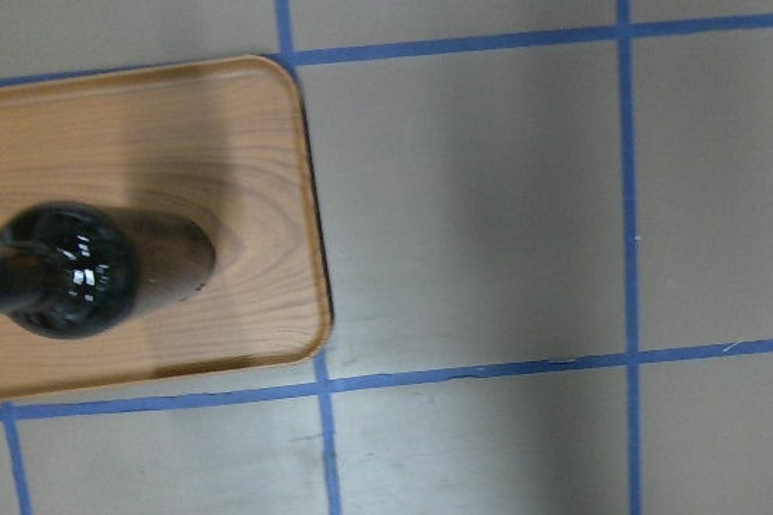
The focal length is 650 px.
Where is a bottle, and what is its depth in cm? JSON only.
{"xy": [69, 268], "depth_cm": 31.0}
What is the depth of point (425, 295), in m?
0.50
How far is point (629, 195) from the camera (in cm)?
48.8
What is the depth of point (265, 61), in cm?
45.7
